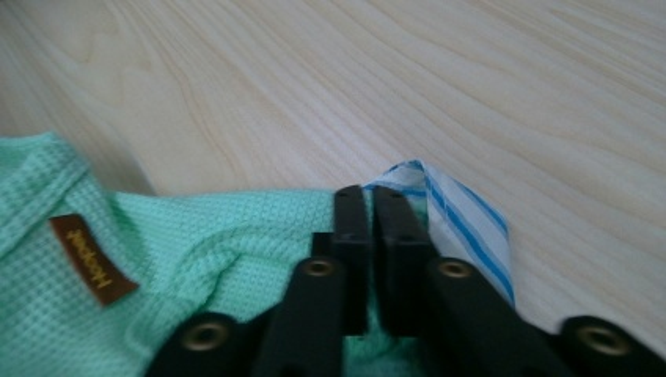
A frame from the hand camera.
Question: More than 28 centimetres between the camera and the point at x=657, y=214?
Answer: nope

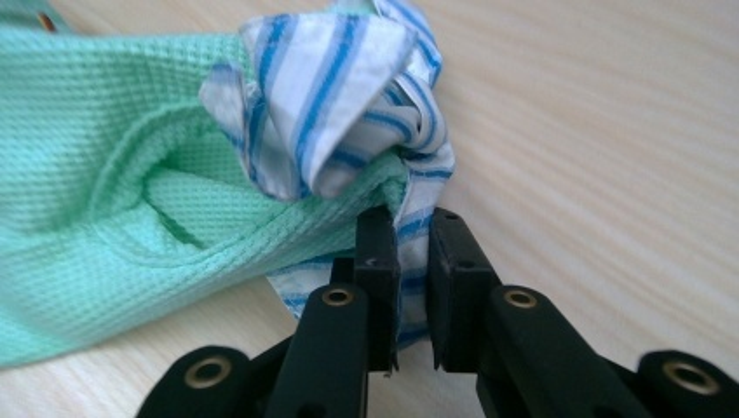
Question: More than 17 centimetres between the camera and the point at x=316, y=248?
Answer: nope

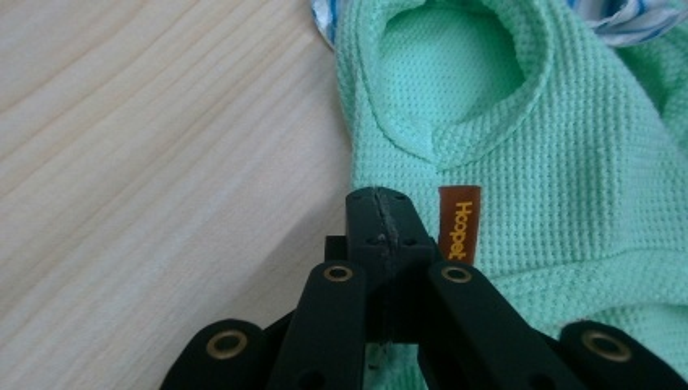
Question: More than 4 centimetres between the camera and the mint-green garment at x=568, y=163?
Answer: yep

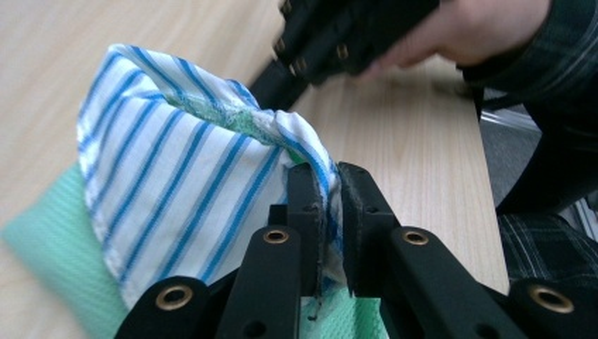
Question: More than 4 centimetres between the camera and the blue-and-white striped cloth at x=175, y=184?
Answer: yep

